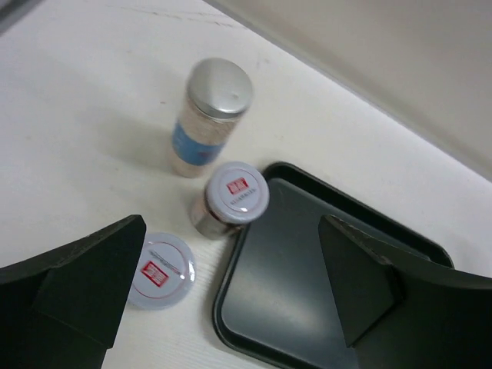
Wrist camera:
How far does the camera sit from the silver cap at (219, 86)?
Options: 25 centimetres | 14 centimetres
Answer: 25 centimetres
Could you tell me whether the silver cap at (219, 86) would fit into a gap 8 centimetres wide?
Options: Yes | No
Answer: Yes
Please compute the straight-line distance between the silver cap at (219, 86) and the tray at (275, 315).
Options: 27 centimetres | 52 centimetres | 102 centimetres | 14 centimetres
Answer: 27 centimetres
